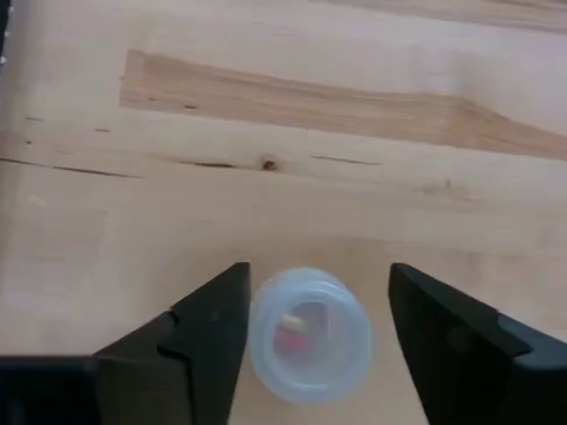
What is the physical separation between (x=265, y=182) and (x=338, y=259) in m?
0.05

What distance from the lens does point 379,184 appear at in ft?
0.55

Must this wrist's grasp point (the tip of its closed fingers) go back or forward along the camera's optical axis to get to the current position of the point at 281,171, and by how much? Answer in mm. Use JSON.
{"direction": "forward", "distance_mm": 58}

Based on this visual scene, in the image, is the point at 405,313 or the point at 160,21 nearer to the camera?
the point at 405,313

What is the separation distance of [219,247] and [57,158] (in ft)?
0.26

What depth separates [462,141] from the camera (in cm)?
17.1

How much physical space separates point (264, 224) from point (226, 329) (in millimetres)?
89

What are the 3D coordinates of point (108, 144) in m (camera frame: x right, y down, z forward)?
(-0.075, -0.029, 0.166)

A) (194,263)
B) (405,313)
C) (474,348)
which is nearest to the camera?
(474,348)

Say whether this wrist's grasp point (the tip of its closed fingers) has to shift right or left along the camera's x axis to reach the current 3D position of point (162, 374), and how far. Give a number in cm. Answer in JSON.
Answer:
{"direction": "left", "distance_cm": 2.8}

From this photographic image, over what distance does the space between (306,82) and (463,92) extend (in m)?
0.07

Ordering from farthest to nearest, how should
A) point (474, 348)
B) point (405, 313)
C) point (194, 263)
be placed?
point (194, 263) > point (405, 313) > point (474, 348)

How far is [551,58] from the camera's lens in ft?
0.58

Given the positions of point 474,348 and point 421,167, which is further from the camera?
point 421,167

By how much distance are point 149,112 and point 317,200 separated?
82 mm

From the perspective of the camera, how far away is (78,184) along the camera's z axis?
0.16m

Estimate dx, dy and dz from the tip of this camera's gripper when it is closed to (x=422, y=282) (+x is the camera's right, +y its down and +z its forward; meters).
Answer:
(0.020, -0.003, -0.020)

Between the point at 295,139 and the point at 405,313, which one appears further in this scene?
the point at 295,139

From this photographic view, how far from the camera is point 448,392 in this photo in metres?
0.08

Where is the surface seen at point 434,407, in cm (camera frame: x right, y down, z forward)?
(3.3, 4.3, 8.2)

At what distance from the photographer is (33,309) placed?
0.516 ft

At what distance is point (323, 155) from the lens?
0.17 metres

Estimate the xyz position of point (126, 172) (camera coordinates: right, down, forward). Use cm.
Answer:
(-6.7, -1.7, 16.5)

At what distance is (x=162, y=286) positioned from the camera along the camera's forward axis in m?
0.16

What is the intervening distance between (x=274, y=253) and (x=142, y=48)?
0.11 meters

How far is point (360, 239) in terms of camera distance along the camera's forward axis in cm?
16.5

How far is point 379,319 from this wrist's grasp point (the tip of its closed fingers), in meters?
0.07
